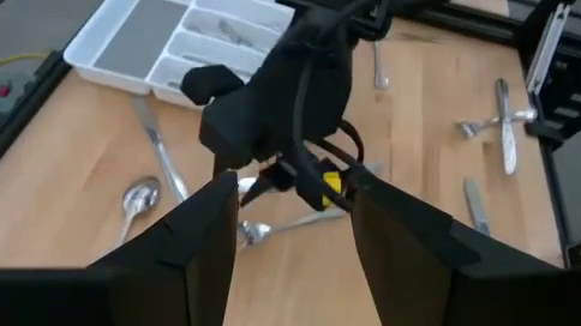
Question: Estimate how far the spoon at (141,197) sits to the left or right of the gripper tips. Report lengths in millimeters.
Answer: Left by 158 millimeters

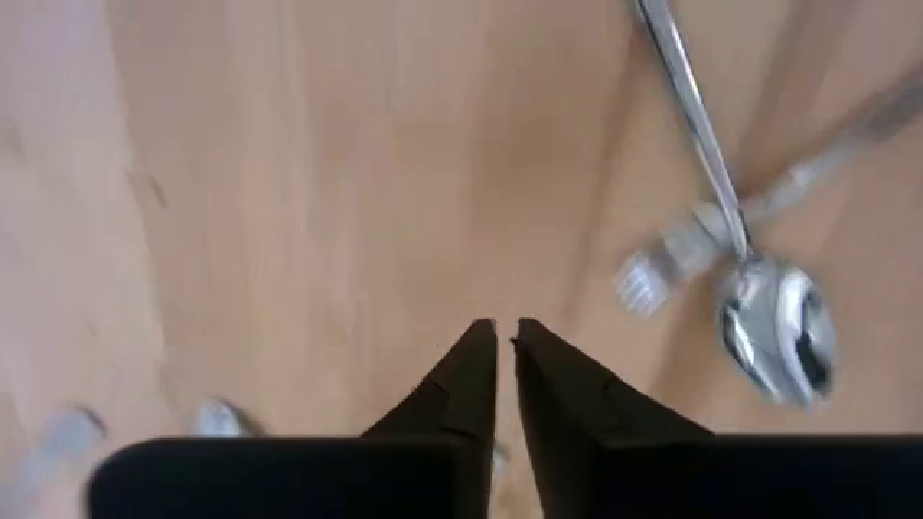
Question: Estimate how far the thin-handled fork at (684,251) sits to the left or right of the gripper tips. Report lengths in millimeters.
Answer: Right by 78 millimeters

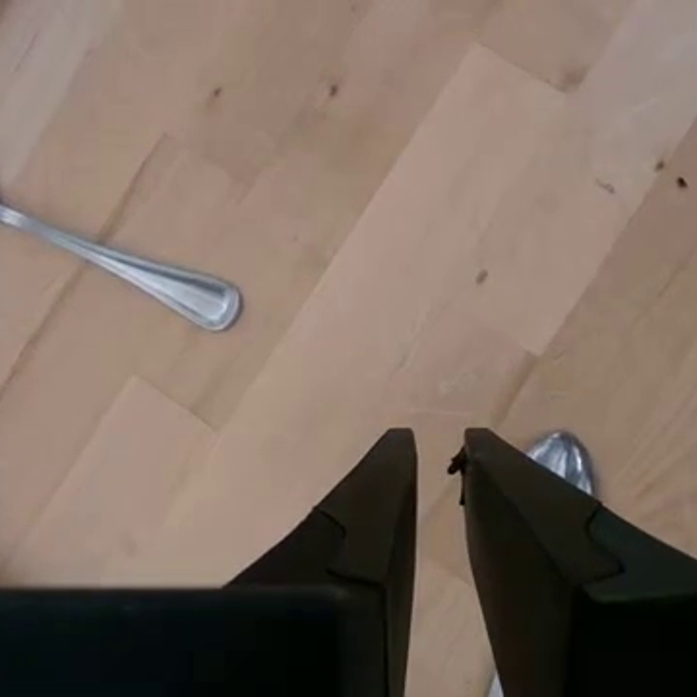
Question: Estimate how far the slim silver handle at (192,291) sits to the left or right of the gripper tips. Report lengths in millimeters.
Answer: Left by 92 millimeters

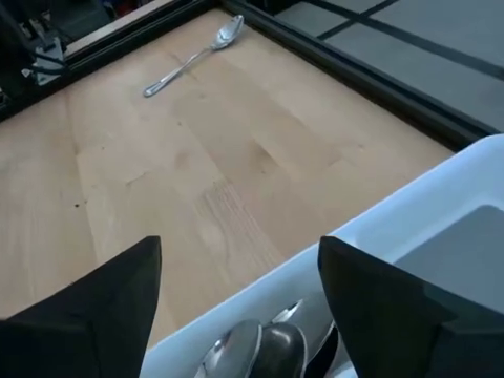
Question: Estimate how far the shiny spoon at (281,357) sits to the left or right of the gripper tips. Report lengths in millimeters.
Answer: Right by 25 millimeters

